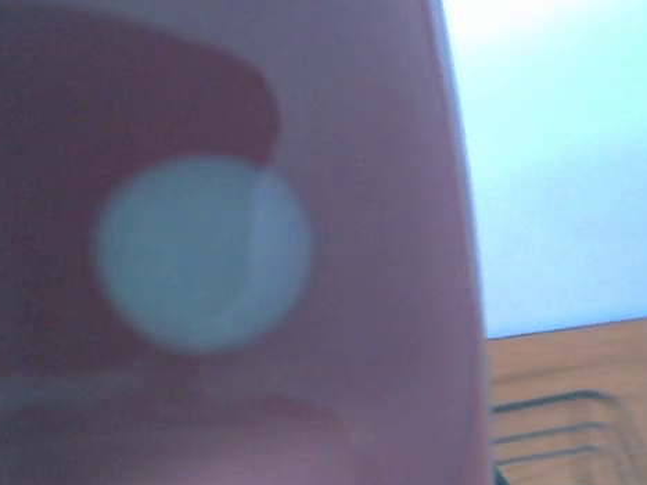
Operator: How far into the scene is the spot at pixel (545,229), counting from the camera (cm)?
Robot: Roughly 57.2 centimetres
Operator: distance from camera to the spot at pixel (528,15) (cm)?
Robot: Roughly 44.9 centimetres
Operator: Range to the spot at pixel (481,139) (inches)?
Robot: Roughly 20.5 inches
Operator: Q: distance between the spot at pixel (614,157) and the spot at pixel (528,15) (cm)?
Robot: Roughly 16.8 centimetres
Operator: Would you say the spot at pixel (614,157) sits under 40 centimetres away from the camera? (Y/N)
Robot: N
